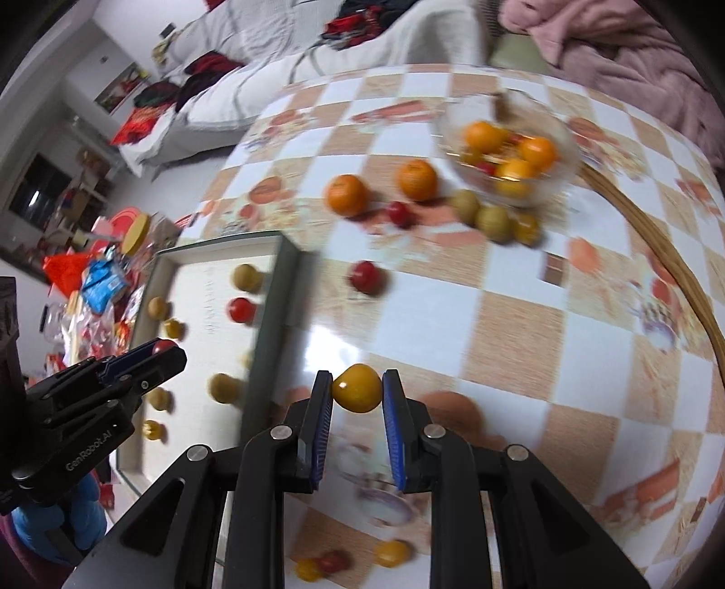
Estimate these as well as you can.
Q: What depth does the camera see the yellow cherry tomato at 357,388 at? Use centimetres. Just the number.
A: 10.8
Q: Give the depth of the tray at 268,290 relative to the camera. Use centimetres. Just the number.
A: 20.0
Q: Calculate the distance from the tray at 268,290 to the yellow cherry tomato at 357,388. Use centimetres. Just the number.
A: 12.2
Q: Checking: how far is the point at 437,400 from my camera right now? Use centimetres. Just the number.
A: 16.8
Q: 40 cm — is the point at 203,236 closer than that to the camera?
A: Yep
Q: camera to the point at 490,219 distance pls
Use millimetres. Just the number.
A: 174
